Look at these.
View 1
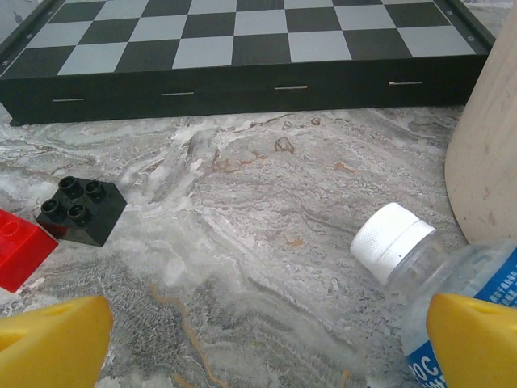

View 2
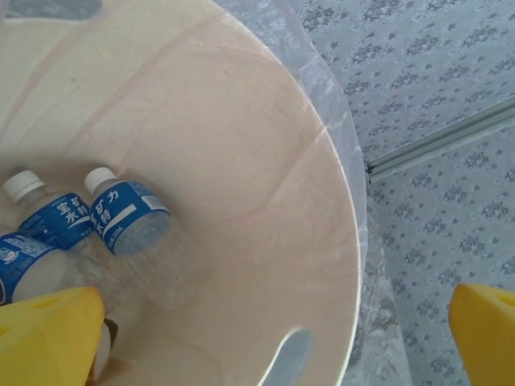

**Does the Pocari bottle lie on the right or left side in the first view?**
Right.

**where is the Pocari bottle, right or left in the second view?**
Left.

